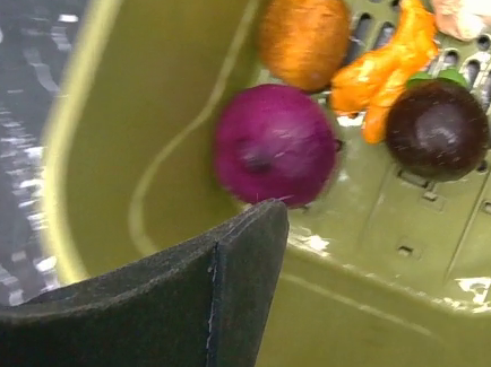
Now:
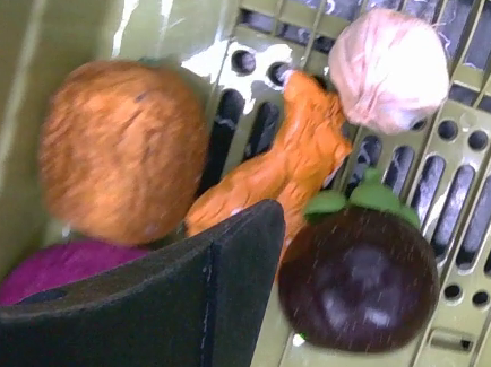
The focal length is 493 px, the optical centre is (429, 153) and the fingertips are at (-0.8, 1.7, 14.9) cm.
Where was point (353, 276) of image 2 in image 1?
[438, 115]
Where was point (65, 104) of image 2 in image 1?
out of view
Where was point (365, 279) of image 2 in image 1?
[446, 118]
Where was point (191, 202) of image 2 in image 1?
[336, 70]
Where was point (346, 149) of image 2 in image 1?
[435, 52]
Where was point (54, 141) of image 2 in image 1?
[271, 15]
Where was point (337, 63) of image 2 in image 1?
out of view
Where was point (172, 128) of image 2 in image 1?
[336, 16]
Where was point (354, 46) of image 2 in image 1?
out of view
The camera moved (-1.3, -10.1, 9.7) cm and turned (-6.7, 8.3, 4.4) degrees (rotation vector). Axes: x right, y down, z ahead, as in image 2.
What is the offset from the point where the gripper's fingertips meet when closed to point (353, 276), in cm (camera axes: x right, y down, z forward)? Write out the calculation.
In image 1: (438, 115)
Lens distortion: small
With the camera's turn undone = (438, 115) rotated by (6.7, -8.3, -4.4) degrees = (361, 58)
Parallax in y = 58 - 276 = -218 px
Pixels from centre = 58 - 153 = -95 px
Depth = (focal length * move down - pixels from centre * move ahead) / parallax = (493 * (-10.1) - (-95) * 9.7) / (-218) = (-4979.3 - (-921.5)) / (-218) = -4057.8 / (-218) = 18.6 cm
Right of the camera = (x - centre x) * depth / focal length = (353 - 429) * 18.6 / 493 = -2.9 cm
Down from the camera = (y - centre y) * depth / focal length = (276 - 153) * 18.6 / 493 = 4.6 cm
From the fingertips = (right, down, depth) - fingertips = (-2.9, 4.6, 18.6) - (-0.8, 1.7, 14.9) = (-2.1, 2.9, 3.7) cm
Would the fingertips close on that exact spot? no
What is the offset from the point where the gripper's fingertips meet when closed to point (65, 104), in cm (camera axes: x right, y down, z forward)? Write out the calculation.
In image 1: out of view, so can't triangulate
Depth ≈ 16.6 cm
Right of the camera ≈ -12.5 cm
Down from the camera ≈ -1.7 cm
From the fingertips = (right, down, depth) - fingertips = (-12.5, -1.7, 16.6) - (-0.8, 1.7, 14.9) = (-11.7, -3.4, 1.7) cm
Would the fingertips close on that exact spot? no
